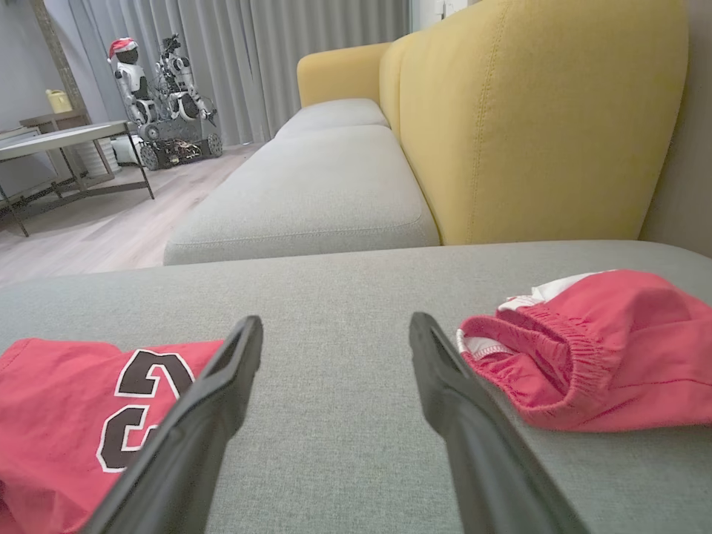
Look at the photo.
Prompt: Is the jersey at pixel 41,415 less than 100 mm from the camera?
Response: No

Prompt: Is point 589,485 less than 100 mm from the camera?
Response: No

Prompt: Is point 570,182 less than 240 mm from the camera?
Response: No

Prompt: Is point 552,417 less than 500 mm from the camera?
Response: Yes

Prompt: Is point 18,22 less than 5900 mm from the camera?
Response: Yes

